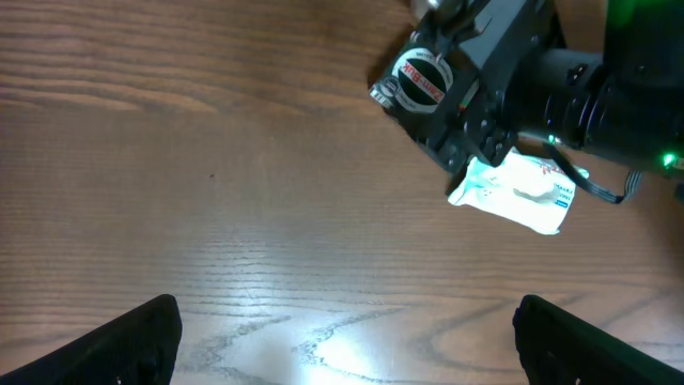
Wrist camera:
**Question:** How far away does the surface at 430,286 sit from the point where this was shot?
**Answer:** 33.6 cm

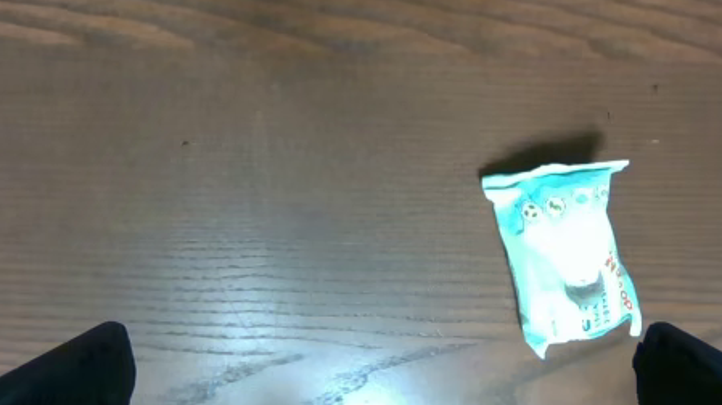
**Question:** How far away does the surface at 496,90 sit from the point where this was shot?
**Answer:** 31.8 cm

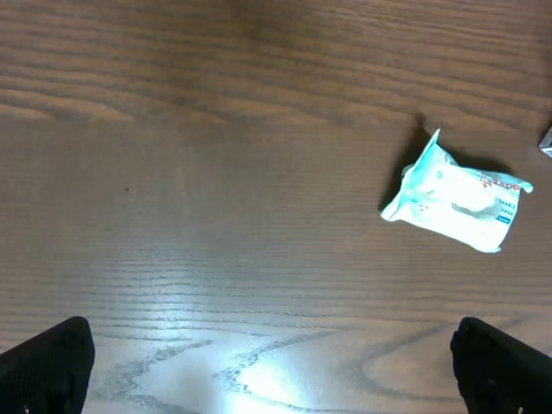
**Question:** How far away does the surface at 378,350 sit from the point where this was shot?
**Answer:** 34.2 cm

